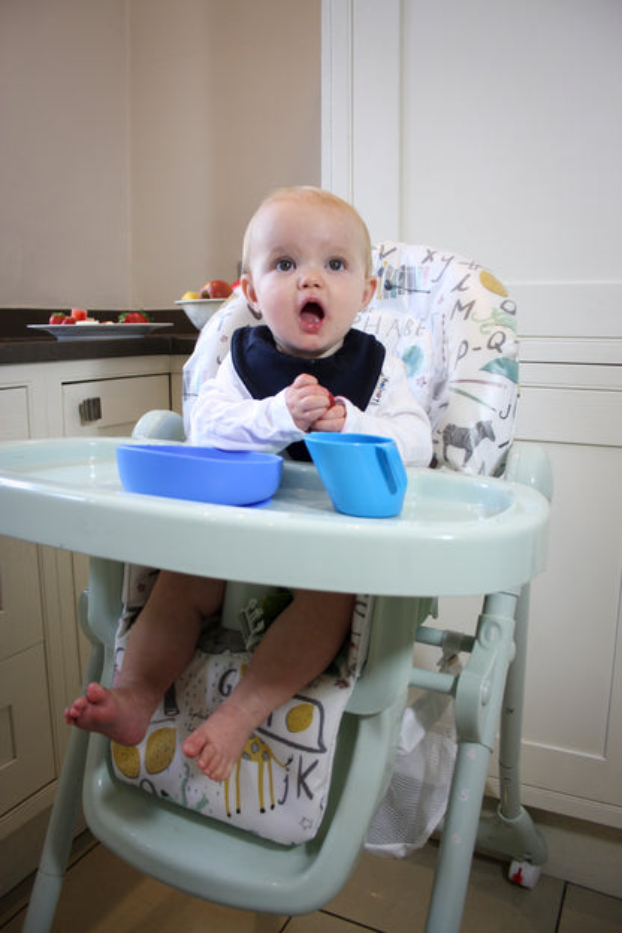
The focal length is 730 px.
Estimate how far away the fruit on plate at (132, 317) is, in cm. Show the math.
Opposite edges: (118, 318), (149, 318)
Physical size ≈ 7.4 cm
Apparent size = 149 - 118 = 31 px
Depth = focal length × physical size / apparent size = 730 × 7.4 / 31 = 174.3 cm
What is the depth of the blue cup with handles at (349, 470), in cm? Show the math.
Opposite edges: (318, 473), (406, 473)
Physical size ≈ 7.6 cm
Apparent size = 406 - 318 = 88 px
Depth = focal length × physical size / apparent size = 730 × 7.6 / 88 = 63.0 cm
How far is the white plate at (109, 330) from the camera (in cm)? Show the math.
Opposite edges: (27, 327), (173, 325)
Physical size ≈ 30.9 cm
Apparent size = √((173 - 27)² + (327 - 325)²) = 146 px
Depth = focal length × physical size / apparent size = 730 × 30.9 / 146 = 154.5 cm
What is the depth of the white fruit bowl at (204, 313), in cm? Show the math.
Opposite edges: (175, 300), (227, 300)
Physical size ≈ 11.1 cm
Apparent size = 227 - 175 = 52 px
Depth = focal length × physical size / apparent size = 730 × 11.1 / 52 = 155.8 cm
